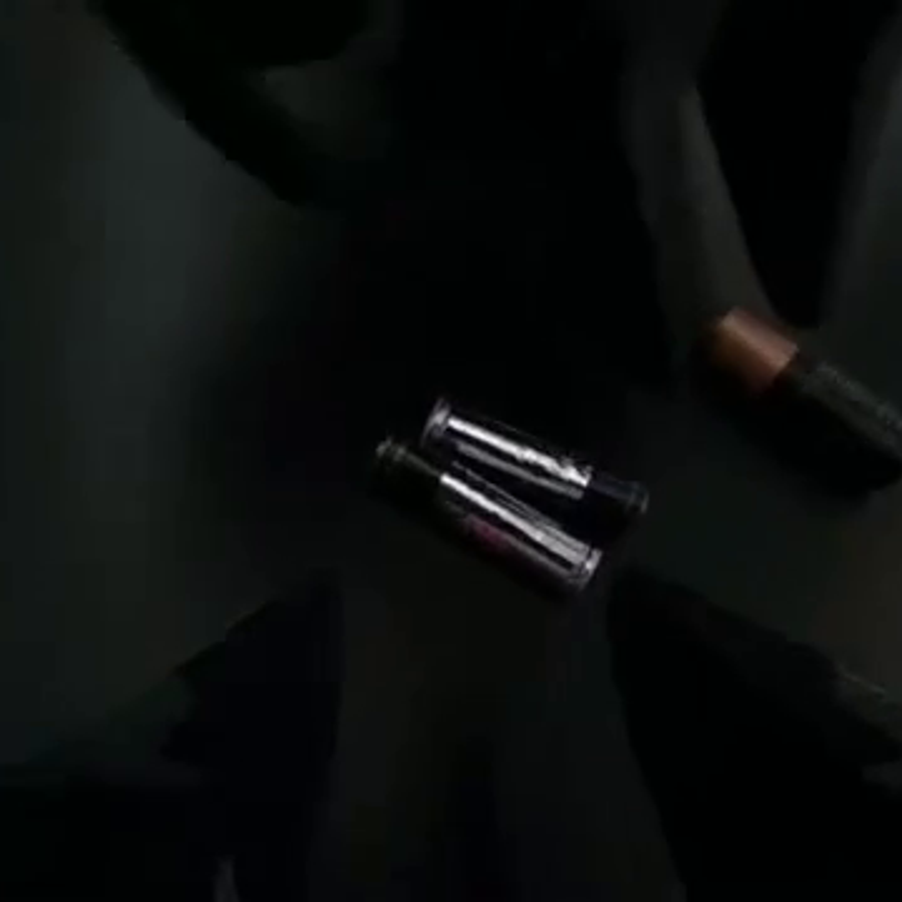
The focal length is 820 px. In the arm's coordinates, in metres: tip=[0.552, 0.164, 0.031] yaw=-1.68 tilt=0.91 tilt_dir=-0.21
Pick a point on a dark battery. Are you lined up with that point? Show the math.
Dark battery: pixel (427, 487)
Where the gripper would land if lowered straight down: (431, 668)
Error right in the picture ≈ -0.001 m
Error up in the picture ≈ 0.031 m
Picture right, in the arm's axes = (cos(yaw), sin(yaw)) = (cos(-1.68), sin(-1.68)) = (-0.109, -0.994)
Picture up, in the arm's axes = (-sin(yaw), cos(yaw)) = (0.994, -0.109)
Move = error right × picture right + error up × picture up = -0.001 × (-0.109, -0.994) + 0.031 × (0.994, -0.109) = (0.031, -0.002) m
Goal = tip + move = (0.552, 0.164) + (0.031, -0.002) = (0.583, 0.162) m
Length of the move = √(0.031² + (-0.002)²) = 0.031 m
Lined up (within 0.02 m)? 0.031 ≥ 0.02, so no
